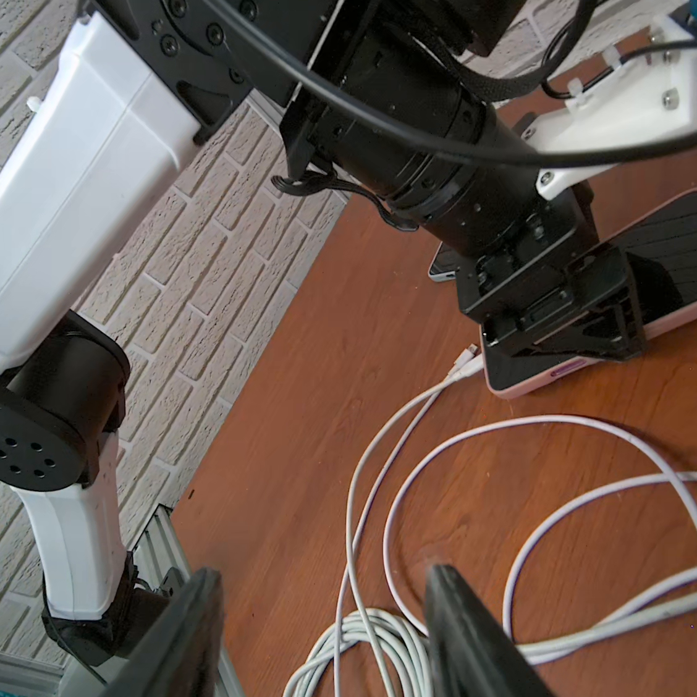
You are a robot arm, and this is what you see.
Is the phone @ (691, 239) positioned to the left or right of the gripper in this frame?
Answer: right
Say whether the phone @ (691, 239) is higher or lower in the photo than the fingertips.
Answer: higher
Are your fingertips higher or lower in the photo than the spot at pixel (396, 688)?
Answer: higher
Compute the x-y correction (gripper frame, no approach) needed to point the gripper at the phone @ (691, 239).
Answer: right 20.5 centimetres, up 3.7 centimetres
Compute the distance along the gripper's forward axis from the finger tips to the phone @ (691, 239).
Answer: 17.8 centimetres
